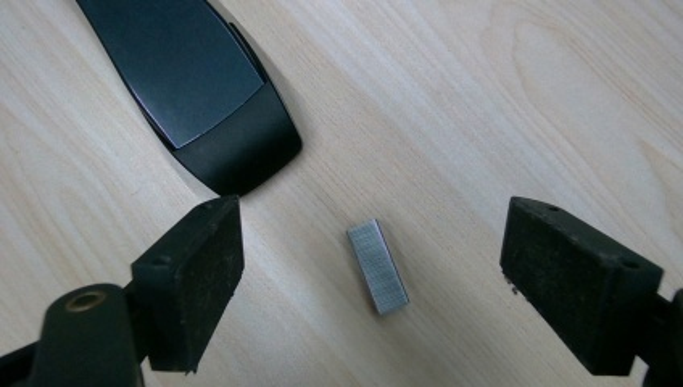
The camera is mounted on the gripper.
So how far away from us is point (168, 134) in this picture, in centimeters? A rough figure will do. Leave out the unit. -> 13
Is point (484, 286) more than 7 centimeters from where the picture was taken? -> yes
Estimate the camera's range to point (97, 147). Measure in centimeters. A rough figure will do. Leave out the unit. -> 15
From where this photo was taken, how far away is point (482, 274), in centimeters? A rough figure will do. Leave out the unit. -> 14
Give an estimate of the distance between point (97, 147) and point (477, 47). Measure in centimeters. A rough figure will do. Leave out the unit. -> 17
